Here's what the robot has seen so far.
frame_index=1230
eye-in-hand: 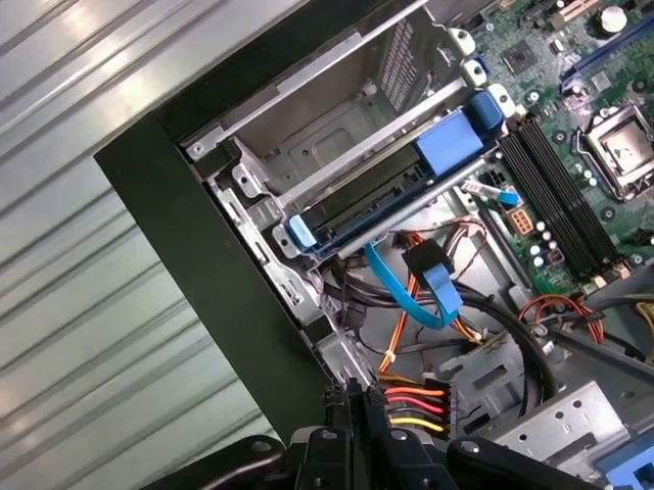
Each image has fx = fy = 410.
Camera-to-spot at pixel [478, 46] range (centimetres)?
32.8 centimeters

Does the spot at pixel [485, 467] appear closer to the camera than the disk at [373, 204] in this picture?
yes

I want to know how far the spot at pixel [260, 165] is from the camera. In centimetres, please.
25.3 centimeters

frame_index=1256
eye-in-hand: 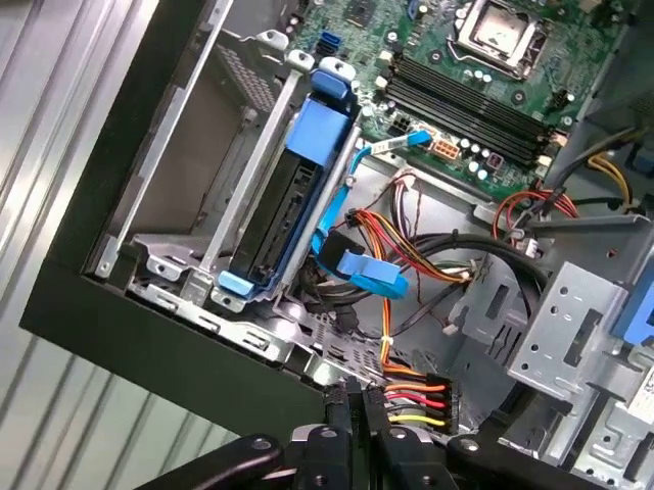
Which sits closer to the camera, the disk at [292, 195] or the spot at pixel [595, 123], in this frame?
the disk at [292, 195]

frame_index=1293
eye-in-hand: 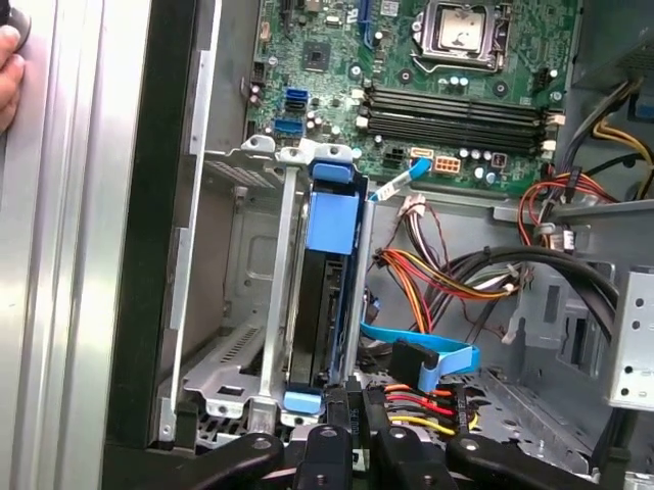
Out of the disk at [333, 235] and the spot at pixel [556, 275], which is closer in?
the disk at [333, 235]

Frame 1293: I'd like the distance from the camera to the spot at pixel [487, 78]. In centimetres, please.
31.7 centimeters

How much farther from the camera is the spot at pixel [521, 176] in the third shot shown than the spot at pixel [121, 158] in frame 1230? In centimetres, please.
13.7 centimeters

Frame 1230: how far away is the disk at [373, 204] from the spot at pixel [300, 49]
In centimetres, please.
7.8 centimeters

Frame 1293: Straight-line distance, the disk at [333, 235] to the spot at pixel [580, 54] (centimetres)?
28.6 centimeters

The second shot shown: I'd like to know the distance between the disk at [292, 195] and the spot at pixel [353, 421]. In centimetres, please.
10.8 centimeters

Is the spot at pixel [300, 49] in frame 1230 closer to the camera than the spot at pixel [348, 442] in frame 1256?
no

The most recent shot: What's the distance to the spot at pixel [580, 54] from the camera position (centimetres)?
32.0 centimeters

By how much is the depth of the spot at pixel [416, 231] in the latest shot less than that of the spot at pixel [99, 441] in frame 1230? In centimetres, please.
5.9 centimeters

